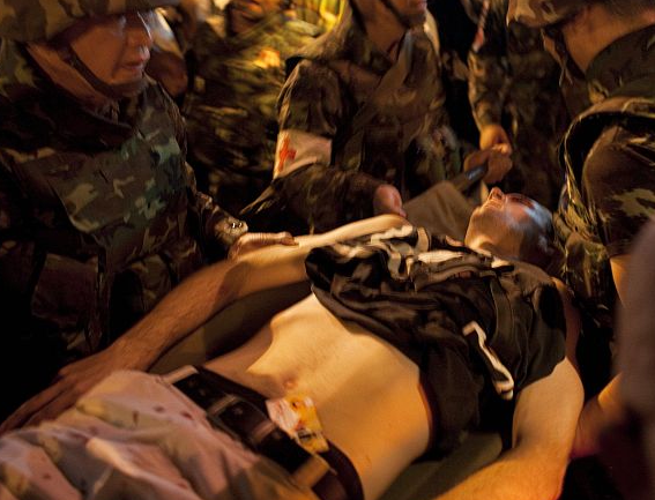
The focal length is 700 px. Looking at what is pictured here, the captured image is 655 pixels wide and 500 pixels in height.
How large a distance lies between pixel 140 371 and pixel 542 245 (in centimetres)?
147

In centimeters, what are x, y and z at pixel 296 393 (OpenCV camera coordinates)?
(-8, 37, 185)

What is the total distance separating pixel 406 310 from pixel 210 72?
217cm

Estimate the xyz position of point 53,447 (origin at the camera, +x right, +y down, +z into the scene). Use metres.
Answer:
(-0.56, 0.41, 1.48)

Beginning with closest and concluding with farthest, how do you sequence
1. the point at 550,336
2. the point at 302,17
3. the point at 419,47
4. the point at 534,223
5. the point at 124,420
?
the point at 124,420 → the point at 550,336 → the point at 534,223 → the point at 419,47 → the point at 302,17

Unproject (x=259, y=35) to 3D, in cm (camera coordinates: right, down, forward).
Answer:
(-36, -114, 374)

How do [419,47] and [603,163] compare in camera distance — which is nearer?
[603,163]

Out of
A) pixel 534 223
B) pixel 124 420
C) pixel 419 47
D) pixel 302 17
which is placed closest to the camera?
pixel 124 420

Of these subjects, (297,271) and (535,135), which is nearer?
(297,271)

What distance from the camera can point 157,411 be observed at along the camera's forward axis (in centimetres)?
164

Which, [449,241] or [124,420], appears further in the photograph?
[449,241]

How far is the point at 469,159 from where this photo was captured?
3.51 metres

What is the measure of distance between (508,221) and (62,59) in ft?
5.11

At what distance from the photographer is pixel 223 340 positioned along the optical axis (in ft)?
7.32

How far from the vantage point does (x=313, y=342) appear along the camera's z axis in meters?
2.02

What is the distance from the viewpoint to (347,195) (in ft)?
9.14

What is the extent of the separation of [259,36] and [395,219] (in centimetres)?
169

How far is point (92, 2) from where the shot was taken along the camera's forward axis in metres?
1.99

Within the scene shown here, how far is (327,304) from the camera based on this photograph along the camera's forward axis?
2.12 metres

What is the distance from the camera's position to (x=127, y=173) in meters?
2.19

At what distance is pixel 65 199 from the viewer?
2.03 metres

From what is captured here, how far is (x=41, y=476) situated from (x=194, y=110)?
102 inches

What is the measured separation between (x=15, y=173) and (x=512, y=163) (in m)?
2.51
